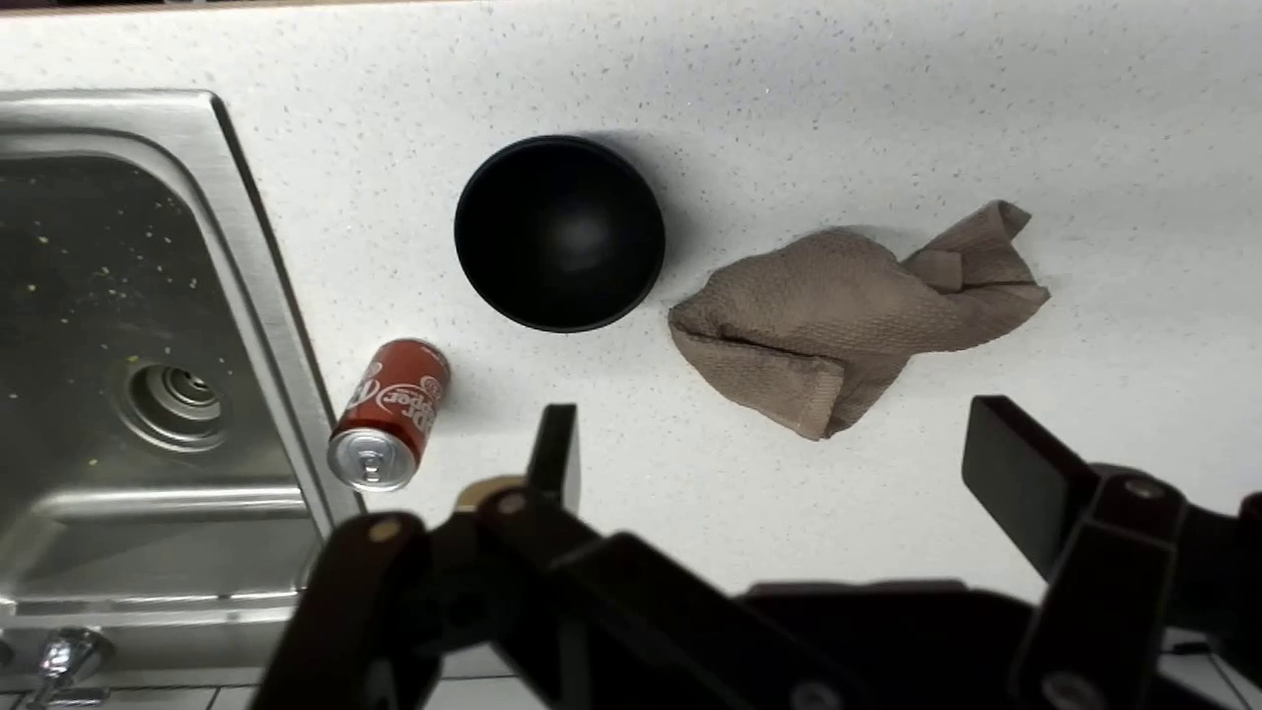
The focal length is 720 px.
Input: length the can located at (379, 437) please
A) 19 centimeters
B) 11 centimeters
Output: B
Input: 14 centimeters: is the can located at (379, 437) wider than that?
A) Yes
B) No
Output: B
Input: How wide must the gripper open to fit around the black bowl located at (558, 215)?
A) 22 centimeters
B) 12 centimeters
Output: B
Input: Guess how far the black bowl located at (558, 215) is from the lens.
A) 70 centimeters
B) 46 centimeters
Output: B
